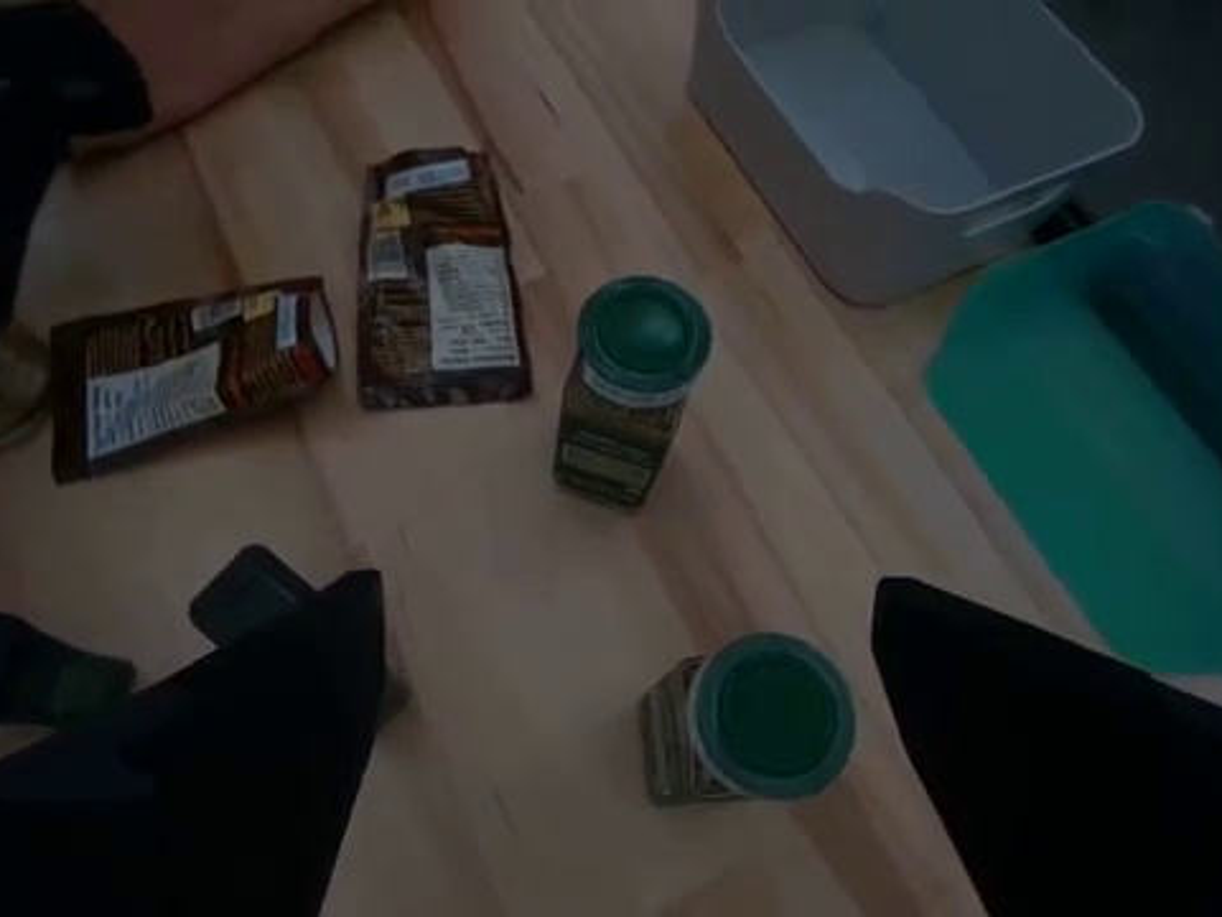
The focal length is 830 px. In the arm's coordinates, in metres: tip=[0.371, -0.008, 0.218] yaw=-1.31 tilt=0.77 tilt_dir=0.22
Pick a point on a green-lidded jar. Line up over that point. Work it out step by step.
Green-lidded jar: pixel (749, 727)
Going straight down, the gripper lands at: (573, 749)
Offset right in the image ≈ 0.044 m
Offset up in the image ≈ -0.002 m
Image right, in the arm's axes = (cos(yaw), sin(yaw)) = (cos(-1.31), sin(-1.31)) = (0.258, -0.966)
Image up, in the arm's axes = (-sin(yaw), cos(yaw)) = (0.966, 0.258)
Move = offset right × image right + offset up × image up = 0.044 × (0.258, -0.966) + (-0.002) × (0.966, 0.258) = (0.009, -0.043) m
Goal = tip + move = (0.371, -0.008) + (0.009, -0.043) = (0.380, -0.051) m
Distance to move = √(0.009² + (-0.043)²) = 0.044 m
Lined up to begin with (within 0.02 m)? 0.044 ≥ 0.02, so no
